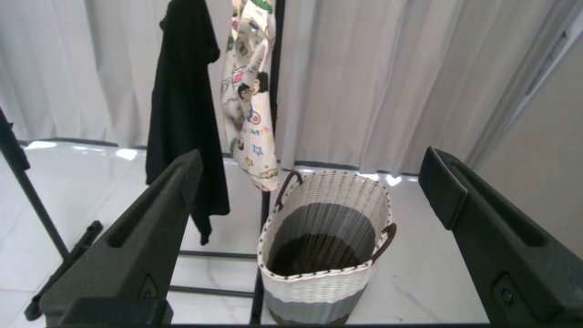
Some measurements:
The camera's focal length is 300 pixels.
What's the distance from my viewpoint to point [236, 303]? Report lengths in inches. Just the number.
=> 43.5
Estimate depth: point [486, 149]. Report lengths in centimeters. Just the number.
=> 167.3
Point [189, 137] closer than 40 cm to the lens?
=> no
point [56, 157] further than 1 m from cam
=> yes
